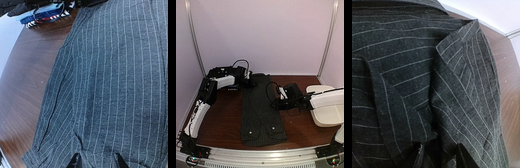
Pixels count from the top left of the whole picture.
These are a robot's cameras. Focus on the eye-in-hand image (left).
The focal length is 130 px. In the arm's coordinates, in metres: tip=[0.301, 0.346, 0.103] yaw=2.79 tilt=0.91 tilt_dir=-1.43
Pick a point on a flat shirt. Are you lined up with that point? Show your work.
Flat shirt: at (124, 74)
Spot straight below the gripper: (128, 148)
Error right in the picture ≈ 0.003 m
Error up in the picture ≈ 0.102 m
Picture right, in the arm's axes = (cos(yaw), sin(yaw)) = (cos(2.79), sin(2.79)) = (-0.939, 0.344)
Picture up, in the arm's axes = (-sin(yaw), cos(yaw)) = (-0.344, -0.939)
Move = error right × picture right + error up × picture up = 0.003 × (-0.939, 0.344) + 0.102 × (-0.344, -0.939) = (-0.038, -0.095) m
Goal = tip + move = (0.301, 0.346) + (-0.038, -0.095) = (0.263, 0.251) m
Length of the move = √((-0.038)² + (-0.095)²) = 0.102 m
Lined up (within 0.02 m)? 0.102 ≥ 0.02, so no
